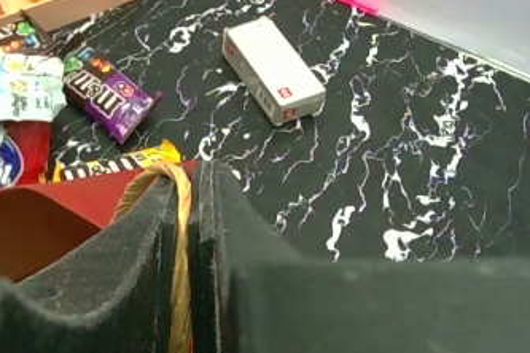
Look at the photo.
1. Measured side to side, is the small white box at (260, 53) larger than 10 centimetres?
no
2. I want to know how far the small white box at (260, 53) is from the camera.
about 64.4 centimetres
